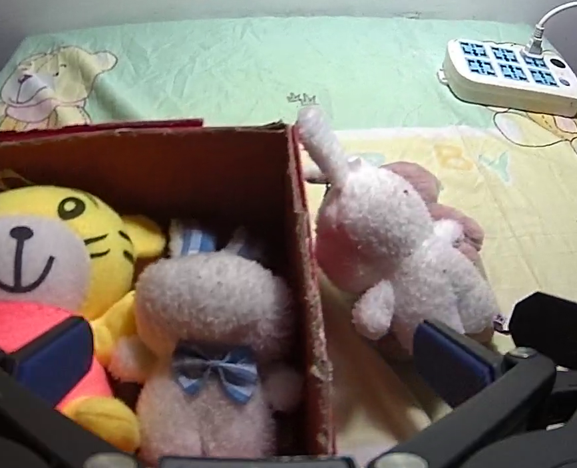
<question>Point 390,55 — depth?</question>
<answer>56.5 cm</answer>
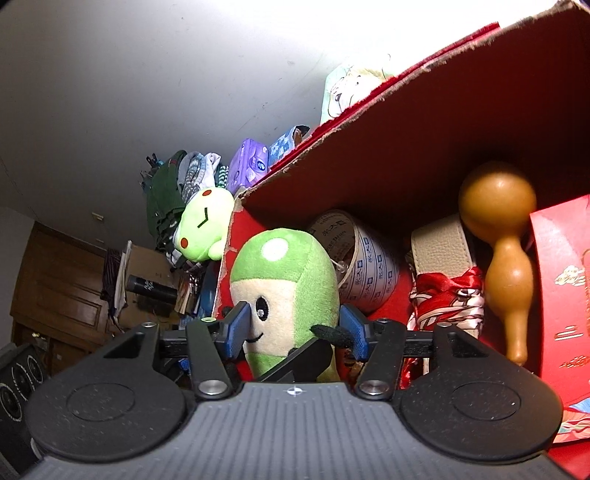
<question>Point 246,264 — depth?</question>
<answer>14.5 cm</answer>
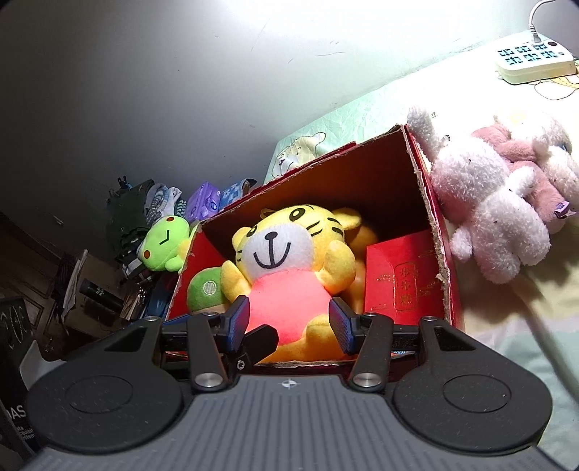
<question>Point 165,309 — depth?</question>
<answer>60.1 cm</answer>
